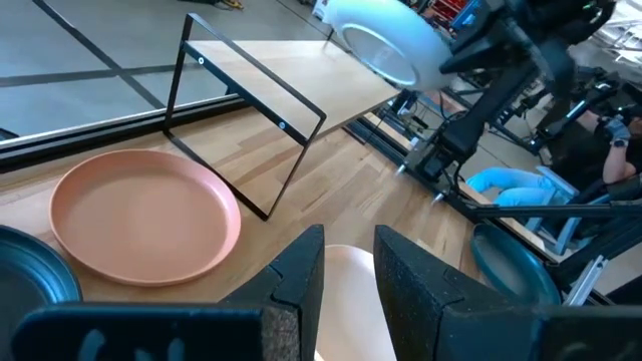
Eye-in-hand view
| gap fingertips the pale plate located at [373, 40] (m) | 0.350 |
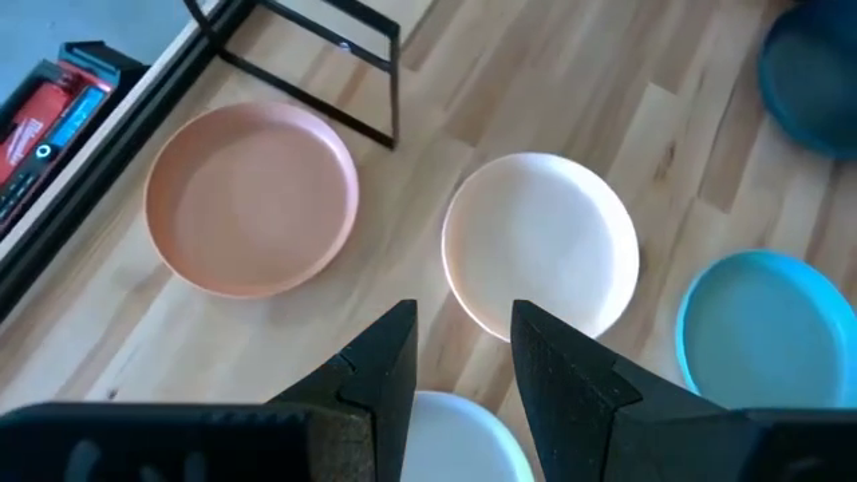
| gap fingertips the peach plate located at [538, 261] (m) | 0.323 |
